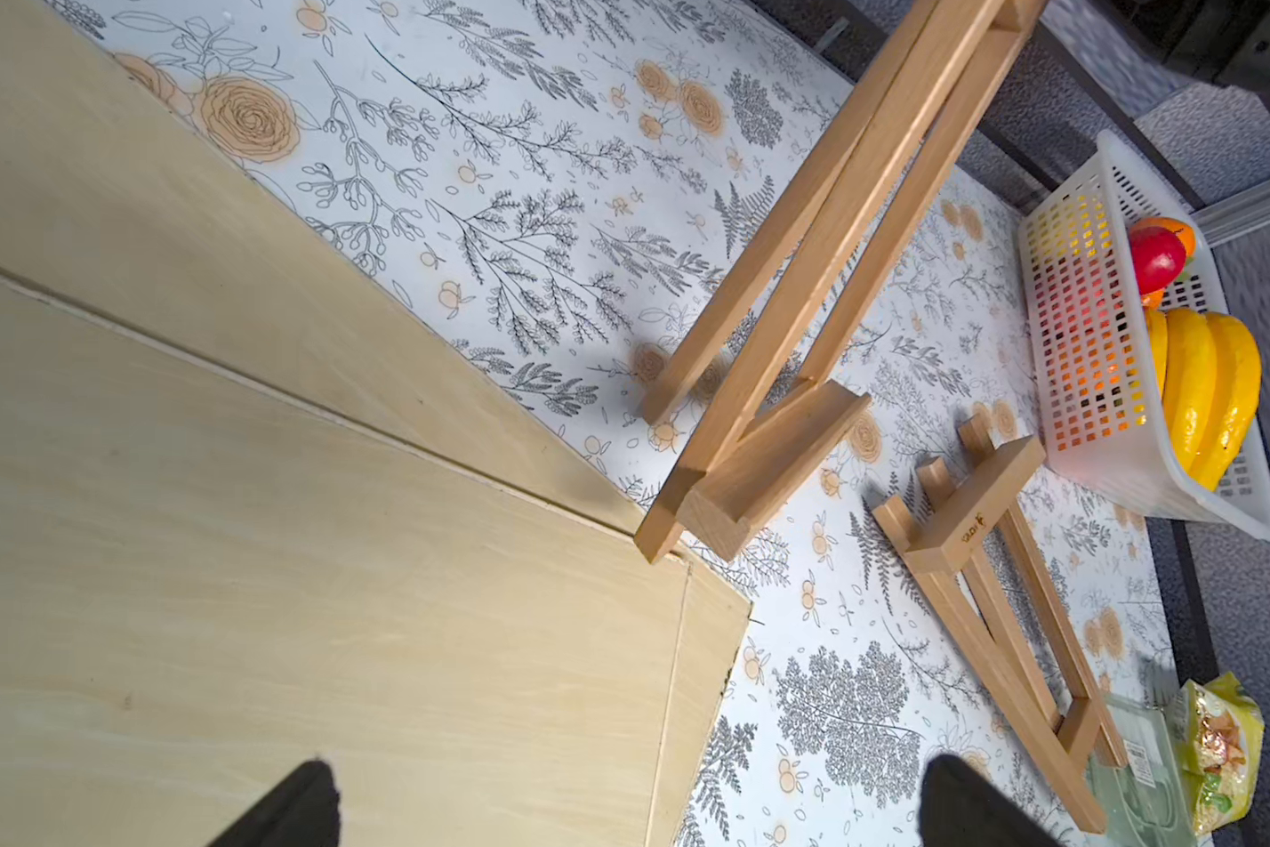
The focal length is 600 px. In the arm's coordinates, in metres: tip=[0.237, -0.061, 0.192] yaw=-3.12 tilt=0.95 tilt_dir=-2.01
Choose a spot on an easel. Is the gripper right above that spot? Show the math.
Easel: at (936, 75)
Spot straight below the gripper: (391, 719)
Gap right in the picture ≈ 0.113 m
Gap up in the picture ≈ 0.193 m
Picture right, in the arm's axes = (cos(yaw), sin(yaw)) = (cos(-3.12), sin(-3.12)) = (-1.000, -0.022)
Picture up, in the arm's axes = (-sin(yaw), cos(yaw)) = (0.022, -1.000)
Move = gap right · picture right + gap up · picture up = 0.113 · (-1.000, -0.022) + 0.193 · (0.022, -1.000) = (-0.109, -0.195) m
Goal = tip + move = (0.237, -0.061) + (-0.109, -0.195) = (0.128, -0.256) m
Distance to move = √((-0.109)² + (-0.195)²) = 0.223 m
Lined up (within 0.02 m)? 0.223 ≥ 0.02, so no
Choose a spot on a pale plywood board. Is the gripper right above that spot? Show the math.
Pale plywood board: at (111, 586)
Spot straight below the gripper: (391, 719)
Gap right in the picture ≈ -0.093 m
Gap up in the picture ≈ 0.041 m
Picture right, in the arm's axes = (cos(yaw), sin(yaw)) = (cos(-3.12), sin(-3.12)) = (-1.000, -0.022)
Picture up, in the arm's axes = (-sin(yaw), cos(yaw)) = (0.022, -1.000)
Move = gap right · picture right + gap up · picture up = -0.093 · (-1.000, -0.022) + 0.041 · (0.022, -1.000) = (0.094, -0.039) m
Goal = tip + move = (0.237, -0.061) + (0.094, -0.039) = (0.331, -0.100) m
Distance to move = √(0.094² + (-0.039)²) = 0.102 m
Lined up (within 0.02 m)? 0.102 ≥ 0.02, so no
